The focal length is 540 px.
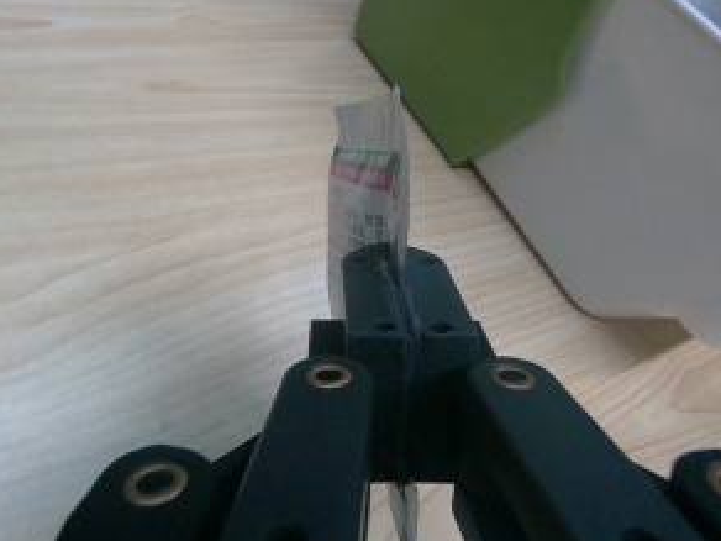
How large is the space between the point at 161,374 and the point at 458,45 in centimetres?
20.0

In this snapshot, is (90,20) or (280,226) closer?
(280,226)

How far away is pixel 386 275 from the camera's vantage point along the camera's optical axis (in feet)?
0.32

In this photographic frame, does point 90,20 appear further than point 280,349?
Yes

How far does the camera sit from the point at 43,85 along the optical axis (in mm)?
231

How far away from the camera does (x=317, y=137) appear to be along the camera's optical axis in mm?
265

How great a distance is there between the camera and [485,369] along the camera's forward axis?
3.03 inches

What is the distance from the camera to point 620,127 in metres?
0.21

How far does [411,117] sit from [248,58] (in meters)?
0.09

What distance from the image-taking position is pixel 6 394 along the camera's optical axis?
153 millimetres

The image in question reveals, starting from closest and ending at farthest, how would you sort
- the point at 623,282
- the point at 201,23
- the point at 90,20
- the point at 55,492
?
the point at 55,492, the point at 623,282, the point at 90,20, the point at 201,23

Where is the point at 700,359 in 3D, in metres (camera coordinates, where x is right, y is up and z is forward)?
(0.155, -0.041, 0.250)

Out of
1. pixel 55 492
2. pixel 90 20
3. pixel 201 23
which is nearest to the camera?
pixel 55 492

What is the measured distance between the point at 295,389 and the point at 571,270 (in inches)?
7.86

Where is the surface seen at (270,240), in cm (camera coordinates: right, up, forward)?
(-3.7, 1.2, 21.7)

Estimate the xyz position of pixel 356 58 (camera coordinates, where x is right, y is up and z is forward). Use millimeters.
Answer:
(-2, 126, 320)

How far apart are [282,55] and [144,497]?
0.936 feet

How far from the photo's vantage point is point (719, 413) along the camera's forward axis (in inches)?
9.19

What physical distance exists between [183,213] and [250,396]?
3.22 inches

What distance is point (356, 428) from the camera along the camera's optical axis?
0.207 ft

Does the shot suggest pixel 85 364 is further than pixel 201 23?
No

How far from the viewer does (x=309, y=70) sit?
0.30m

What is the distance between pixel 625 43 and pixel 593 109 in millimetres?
26
